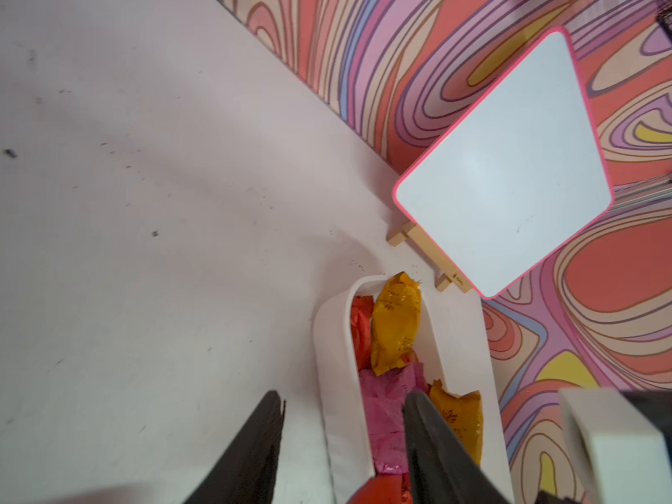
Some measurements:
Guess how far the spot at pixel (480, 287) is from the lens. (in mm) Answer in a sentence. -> The depth of the spot at pixel (480, 287) is 547 millimetres.
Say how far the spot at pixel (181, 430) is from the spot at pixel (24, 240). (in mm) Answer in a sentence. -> The distance from the spot at pixel (181, 430) to the spot at pixel (24, 240) is 149 millimetres.
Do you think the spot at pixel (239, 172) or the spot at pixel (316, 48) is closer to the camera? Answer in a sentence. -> Of the spot at pixel (239, 172) and the spot at pixel (316, 48), the one in front from the camera's view is the spot at pixel (239, 172).
